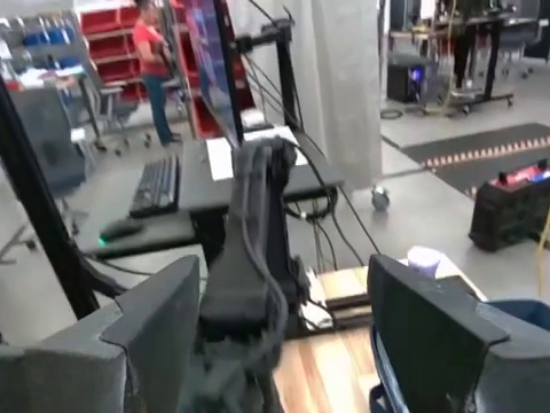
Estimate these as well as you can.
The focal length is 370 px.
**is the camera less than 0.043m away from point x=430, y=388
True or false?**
False

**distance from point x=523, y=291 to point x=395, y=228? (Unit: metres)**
Going straight from point x=523, y=291 to point x=395, y=228 covers 0.77m.

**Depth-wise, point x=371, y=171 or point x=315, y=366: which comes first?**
Of point x=315, y=366 and point x=371, y=171, the one nearer the lens is point x=315, y=366.

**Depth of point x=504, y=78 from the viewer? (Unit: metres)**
In camera coordinates, point x=504, y=78 has a depth of 4.90m.

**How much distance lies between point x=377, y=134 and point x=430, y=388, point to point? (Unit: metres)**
The distance separating point x=377, y=134 and point x=430, y=388 is roughly 2.38m.

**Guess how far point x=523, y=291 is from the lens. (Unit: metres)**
From the lens, point x=523, y=291 is about 1.92m away.

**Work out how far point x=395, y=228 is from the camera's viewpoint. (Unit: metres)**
From the viewpoint of this photo, point x=395, y=228 is 2.49m away.

